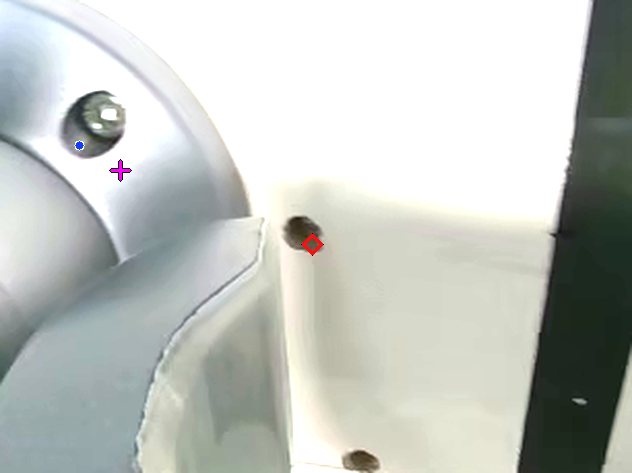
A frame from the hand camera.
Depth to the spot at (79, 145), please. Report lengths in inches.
6 inches
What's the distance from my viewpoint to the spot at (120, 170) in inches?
6 inches
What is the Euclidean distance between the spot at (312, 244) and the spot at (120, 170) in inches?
2 inches
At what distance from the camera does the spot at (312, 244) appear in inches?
7 inches
